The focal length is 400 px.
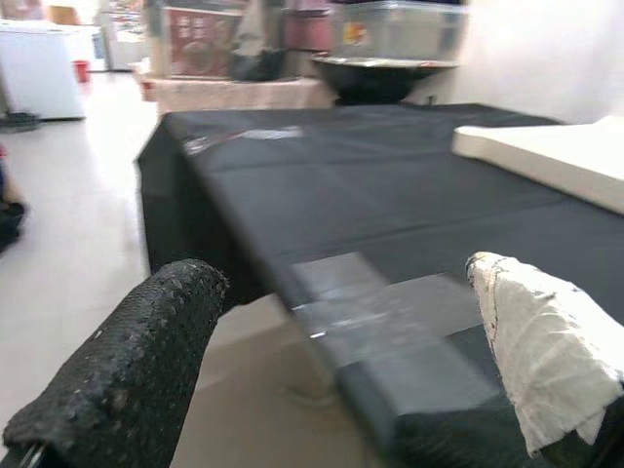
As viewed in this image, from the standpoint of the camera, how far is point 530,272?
8.2cm

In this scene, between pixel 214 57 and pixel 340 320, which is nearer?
pixel 340 320

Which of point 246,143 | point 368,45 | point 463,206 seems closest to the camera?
point 463,206

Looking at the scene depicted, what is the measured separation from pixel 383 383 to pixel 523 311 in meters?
0.136

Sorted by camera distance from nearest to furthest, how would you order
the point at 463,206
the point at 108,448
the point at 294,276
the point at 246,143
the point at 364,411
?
the point at 108,448
the point at 364,411
the point at 294,276
the point at 463,206
the point at 246,143

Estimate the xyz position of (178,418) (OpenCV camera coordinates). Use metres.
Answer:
(-0.025, 0.034, 0.072)

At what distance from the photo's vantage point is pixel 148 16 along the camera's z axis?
1022 millimetres

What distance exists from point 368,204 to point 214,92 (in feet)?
2.872

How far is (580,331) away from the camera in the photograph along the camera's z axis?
0.065m

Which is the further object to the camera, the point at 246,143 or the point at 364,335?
the point at 246,143

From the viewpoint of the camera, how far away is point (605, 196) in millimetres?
423

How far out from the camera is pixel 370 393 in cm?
19.5

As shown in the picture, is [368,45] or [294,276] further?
[368,45]

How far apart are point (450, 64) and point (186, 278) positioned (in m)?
1.115

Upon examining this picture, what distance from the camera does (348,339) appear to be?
0.740ft

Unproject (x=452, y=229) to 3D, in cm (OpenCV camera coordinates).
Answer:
(12.3, -0.1, 35.9)

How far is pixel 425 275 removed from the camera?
28.7cm

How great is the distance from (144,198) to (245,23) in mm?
631

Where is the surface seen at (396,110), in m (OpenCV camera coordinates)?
(0.162, -0.247, 0.812)

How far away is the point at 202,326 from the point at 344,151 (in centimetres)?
47.6

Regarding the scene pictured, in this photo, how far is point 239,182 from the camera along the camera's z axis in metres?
0.430

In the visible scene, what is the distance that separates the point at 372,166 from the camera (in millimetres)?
510

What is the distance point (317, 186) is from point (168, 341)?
1.206 feet
